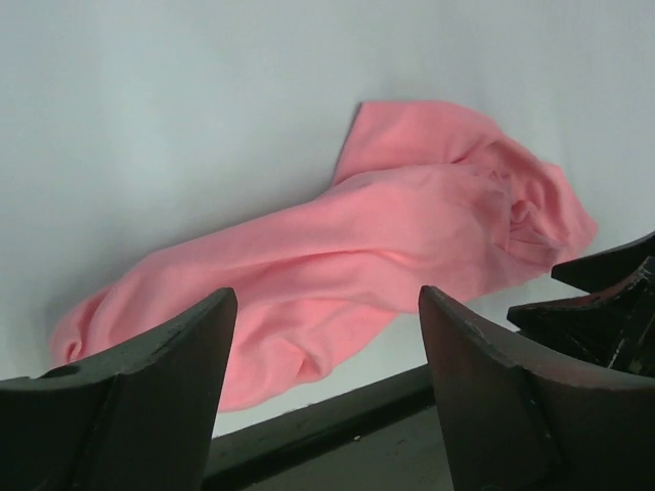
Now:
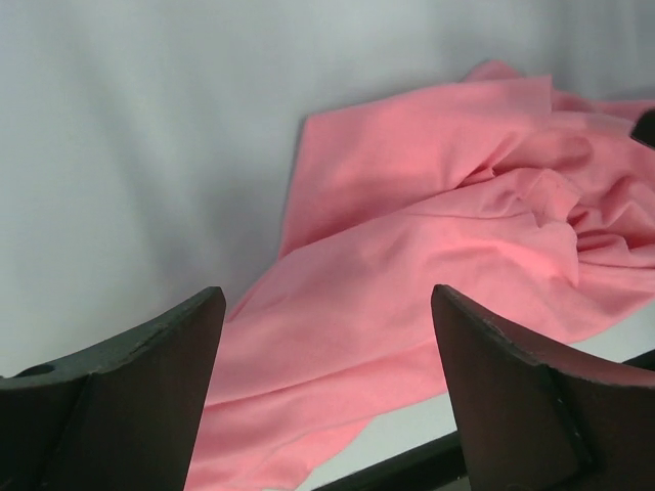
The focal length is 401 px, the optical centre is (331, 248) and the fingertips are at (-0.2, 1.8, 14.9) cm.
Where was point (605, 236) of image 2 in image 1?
[518, 225]
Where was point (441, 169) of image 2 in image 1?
[443, 150]
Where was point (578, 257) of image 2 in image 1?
[508, 231]
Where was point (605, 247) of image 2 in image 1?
[519, 230]
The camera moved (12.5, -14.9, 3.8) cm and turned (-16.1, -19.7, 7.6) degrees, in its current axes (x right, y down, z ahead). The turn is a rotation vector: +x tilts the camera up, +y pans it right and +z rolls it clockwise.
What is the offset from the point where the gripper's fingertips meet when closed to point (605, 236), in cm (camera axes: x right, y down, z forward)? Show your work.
Same point in image 1: (518, 225)
Lens distortion: small
With the camera's turn undone = (518, 225) rotated by (16.1, 19.7, -7.6) degrees = (739, 35)
Shift in y = 35 − 236 = -201 px
Pixels from centre = 35 − 248 = -213 px
Depth = (focal length × move down − pixels from centre × move ahead) / shift = (401 × (-14.9) − (-213) × 3.8) / (-201) = (-5974.9 − (-809.4)) / (-201) = -5165.5 / (-201) = 25.7 cm
Right of the camera ≈ 17.8 cm
Down from the camera ≈ -0.8 cm
From the fingertips = (right, down, depth) − fingertips = (17.8, -0.8, 25.7) − (-0.2, 1.8, 14.9) = (18.0, -2.6, 10.8) cm
Is that point where the fingertips would close? no
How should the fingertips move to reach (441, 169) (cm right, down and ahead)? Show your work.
Same point in image 1: (443, 150)
Lens distortion: small
With the camera's turn undone = (443, 150) rotated by (16.1, 19.7, -7.6) degrees = (617, -47)
Shift in y = -47 − 169 = -216 px
Pixels from centre = -47 − 248 = -295 px
Depth = (focal length × move down − pixels from centre × move ahead) / shift = (401 × (-14.9) − (-295) × 3.8) / (-216) = (-5974.9 − (-1121)) / (-216) = -4853.9 / (-216) = 22.5 cm
Right of the camera = (x − centre x) × depth / focal length = (441 − 331) × 22.5 / 401 = 6.2 cm
Down from the camera = (y − centre y) × depth / focal length = (169 − 248) × 22.5 / 401 = -4.4 cm
From the fingertips = (right, down, depth) − fingertips = (6.2, -4.4, 22.5) − (-0.2, 1.8, 14.9) = (6.4, -6.2, 7.6) cm
Is that point where the fingertips would close? no
